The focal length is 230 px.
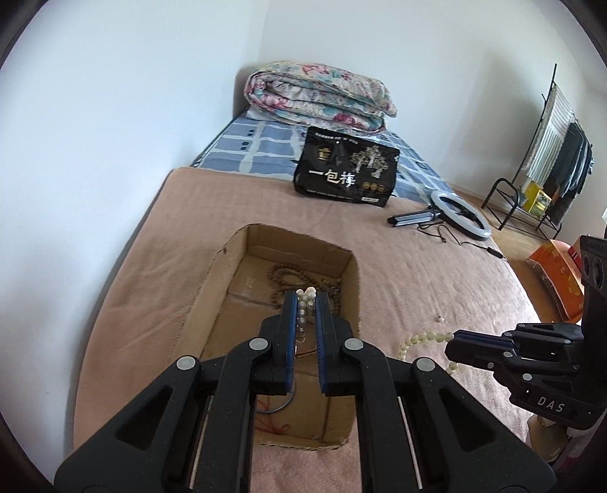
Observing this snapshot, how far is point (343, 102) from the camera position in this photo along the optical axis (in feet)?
3.15

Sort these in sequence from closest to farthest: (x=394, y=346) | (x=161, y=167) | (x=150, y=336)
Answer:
(x=150, y=336) < (x=394, y=346) < (x=161, y=167)

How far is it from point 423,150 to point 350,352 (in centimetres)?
195.2

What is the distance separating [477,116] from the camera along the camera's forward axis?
1.34m

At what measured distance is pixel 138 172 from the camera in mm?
335

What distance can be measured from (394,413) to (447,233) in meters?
0.63

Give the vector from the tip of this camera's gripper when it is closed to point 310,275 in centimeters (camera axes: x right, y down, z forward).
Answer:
(0.9, 2.0, 22.2)

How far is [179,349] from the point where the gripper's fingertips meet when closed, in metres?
0.15

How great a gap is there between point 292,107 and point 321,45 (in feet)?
2.12

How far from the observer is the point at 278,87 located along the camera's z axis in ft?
2.90

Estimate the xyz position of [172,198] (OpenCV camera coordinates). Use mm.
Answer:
(-265, -83, 415)

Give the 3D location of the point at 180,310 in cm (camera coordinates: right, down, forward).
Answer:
(-16.1, 9.3, 26.4)

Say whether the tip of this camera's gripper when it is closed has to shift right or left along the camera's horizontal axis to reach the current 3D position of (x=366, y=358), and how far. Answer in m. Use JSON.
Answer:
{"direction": "right", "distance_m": 0.022}

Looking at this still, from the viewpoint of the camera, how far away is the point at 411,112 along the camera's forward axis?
1.40 m

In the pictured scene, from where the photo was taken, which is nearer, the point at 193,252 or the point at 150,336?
the point at 150,336

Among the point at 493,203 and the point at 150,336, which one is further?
the point at 493,203

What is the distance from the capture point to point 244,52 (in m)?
0.81

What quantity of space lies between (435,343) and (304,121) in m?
1.03

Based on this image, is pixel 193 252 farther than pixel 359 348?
Yes

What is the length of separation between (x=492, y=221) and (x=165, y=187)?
225.5 centimetres

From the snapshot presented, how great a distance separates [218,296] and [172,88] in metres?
0.44

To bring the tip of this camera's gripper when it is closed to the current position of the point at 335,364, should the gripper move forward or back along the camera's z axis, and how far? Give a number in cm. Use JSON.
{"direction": "back", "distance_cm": 5.9}

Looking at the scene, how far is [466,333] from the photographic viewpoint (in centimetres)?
13.3

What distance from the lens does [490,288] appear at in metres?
0.42

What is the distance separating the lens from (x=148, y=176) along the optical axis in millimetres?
373

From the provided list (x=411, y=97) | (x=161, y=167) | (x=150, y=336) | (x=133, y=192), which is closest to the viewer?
(x=150, y=336)

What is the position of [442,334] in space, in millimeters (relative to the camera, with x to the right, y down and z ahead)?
(228, 157, 313)
